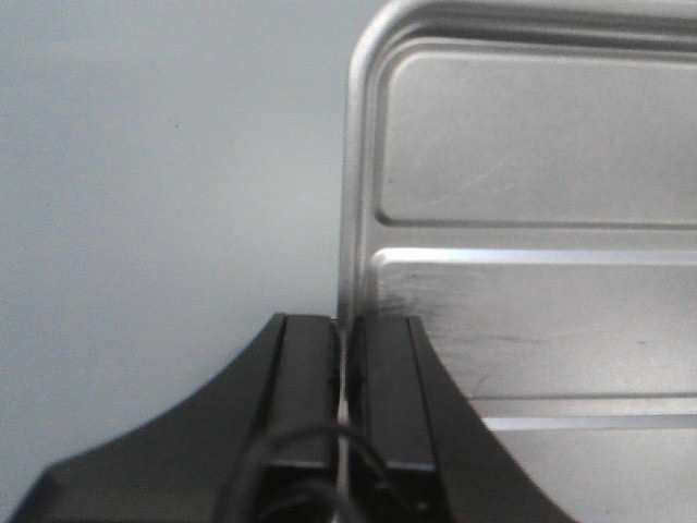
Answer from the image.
Question: what depth is pixel [647, 488] at
Answer: Pixel [647, 488] sits about 14.6 cm away.

Question: what depth is pixel [404, 263] at
Answer: Pixel [404, 263] sits about 13.3 cm away.

Question: what depth is pixel [575, 46] at
Answer: Pixel [575, 46] sits about 12.5 cm away.

